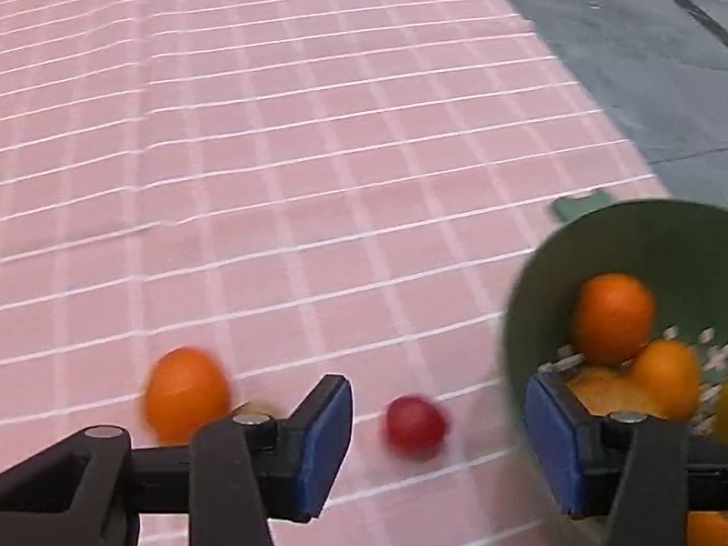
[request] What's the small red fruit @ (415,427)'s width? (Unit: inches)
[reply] 1.2 in
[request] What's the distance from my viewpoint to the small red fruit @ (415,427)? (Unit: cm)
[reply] Estimated at 29.7 cm.
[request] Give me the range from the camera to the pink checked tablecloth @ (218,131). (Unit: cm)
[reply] The camera is 45.6 cm from the pink checked tablecloth @ (218,131).
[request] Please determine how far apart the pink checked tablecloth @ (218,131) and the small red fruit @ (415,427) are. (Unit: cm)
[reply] 26.7 cm or so.
